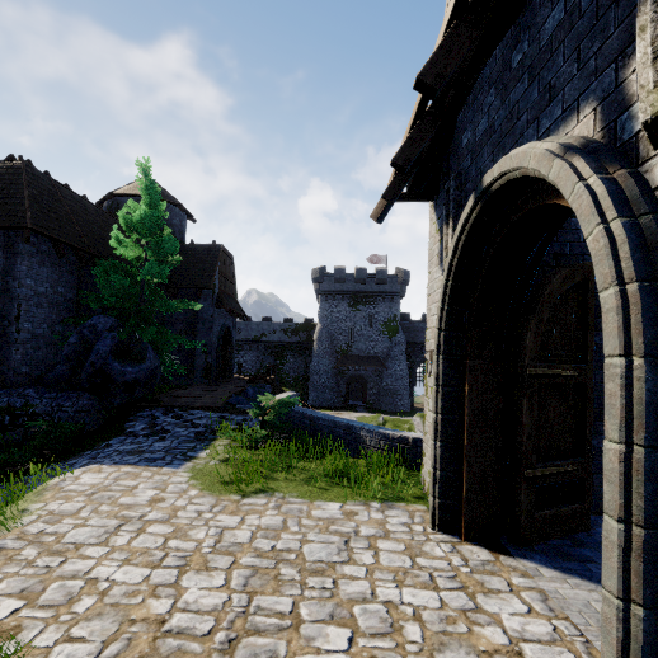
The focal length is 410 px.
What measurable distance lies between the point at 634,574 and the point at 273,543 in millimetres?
3639

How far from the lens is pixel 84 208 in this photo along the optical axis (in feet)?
59.0

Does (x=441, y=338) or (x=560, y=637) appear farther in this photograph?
(x=441, y=338)

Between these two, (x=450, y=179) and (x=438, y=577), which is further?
(x=450, y=179)

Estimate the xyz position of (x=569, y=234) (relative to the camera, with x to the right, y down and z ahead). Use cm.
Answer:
(354, -139, 638)

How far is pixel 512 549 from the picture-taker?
15.9 feet

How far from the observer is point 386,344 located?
165 feet

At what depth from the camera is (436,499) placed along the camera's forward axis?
17.3ft

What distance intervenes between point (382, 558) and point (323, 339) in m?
45.4

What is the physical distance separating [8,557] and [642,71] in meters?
6.35

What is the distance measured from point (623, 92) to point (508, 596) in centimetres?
412

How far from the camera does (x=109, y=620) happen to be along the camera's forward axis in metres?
3.10

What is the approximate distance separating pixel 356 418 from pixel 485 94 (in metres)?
22.1

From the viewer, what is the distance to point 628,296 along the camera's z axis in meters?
2.07

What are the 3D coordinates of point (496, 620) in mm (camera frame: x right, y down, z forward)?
(1408, 2489, 3520)

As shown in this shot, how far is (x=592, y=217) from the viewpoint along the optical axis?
230 centimetres

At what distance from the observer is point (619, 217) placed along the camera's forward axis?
2204mm

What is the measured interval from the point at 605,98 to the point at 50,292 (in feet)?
54.8

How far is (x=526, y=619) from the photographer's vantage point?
3.57 m

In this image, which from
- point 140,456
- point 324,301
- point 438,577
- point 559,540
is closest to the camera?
point 438,577

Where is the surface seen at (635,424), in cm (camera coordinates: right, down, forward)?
(141, 45, 198)

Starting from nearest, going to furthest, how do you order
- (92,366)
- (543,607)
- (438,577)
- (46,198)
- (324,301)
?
1. (543,607)
2. (438,577)
3. (92,366)
4. (46,198)
5. (324,301)

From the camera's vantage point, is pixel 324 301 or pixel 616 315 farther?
pixel 324 301
